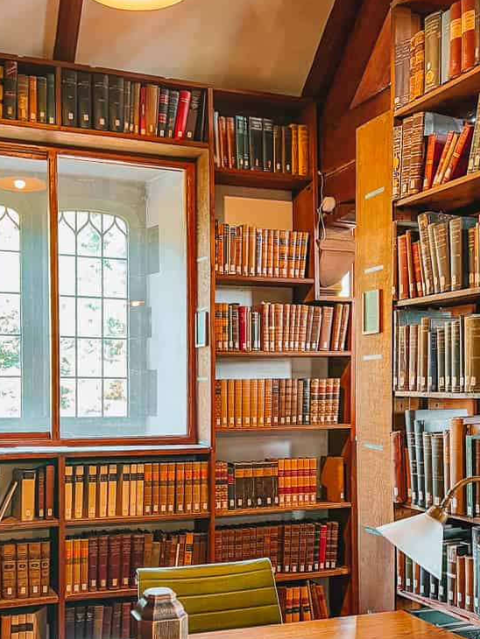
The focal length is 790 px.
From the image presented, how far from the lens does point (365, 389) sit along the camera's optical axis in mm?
3199

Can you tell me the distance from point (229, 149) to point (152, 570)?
235 centimetres

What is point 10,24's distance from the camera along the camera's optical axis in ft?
12.0

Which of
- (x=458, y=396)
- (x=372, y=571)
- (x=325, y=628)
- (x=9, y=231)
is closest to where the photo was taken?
(x=325, y=628)

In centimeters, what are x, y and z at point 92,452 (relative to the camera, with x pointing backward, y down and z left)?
(-356, 60, 67)

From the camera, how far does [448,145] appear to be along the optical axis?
111 inches

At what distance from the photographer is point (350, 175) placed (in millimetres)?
4018

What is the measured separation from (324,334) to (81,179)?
145cm

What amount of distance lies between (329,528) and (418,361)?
149 centimetres

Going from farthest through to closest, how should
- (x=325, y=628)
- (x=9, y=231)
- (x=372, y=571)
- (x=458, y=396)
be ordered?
1. (x=9, y=231)
2. (x=372, y=571)
3. (x=458, y=396)
4. (x=325, y=628)

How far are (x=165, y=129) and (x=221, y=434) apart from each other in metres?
1.53

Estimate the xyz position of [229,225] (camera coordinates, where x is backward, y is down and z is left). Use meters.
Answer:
(-4.07, -0.47, 0.05)

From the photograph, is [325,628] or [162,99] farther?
[162,99]

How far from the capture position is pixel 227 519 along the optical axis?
403 centimetres

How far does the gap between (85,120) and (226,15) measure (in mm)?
889

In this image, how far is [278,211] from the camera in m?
4.35

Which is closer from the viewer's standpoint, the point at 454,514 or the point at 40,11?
the point at 454,514

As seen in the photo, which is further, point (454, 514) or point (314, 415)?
point (314, 415)

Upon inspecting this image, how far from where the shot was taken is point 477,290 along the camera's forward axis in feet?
8.51

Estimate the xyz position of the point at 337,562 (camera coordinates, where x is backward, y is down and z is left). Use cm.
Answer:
(-411, 128, -51)

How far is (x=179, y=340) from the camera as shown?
4062mm

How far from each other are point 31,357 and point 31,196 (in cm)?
77

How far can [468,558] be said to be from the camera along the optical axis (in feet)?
8.65
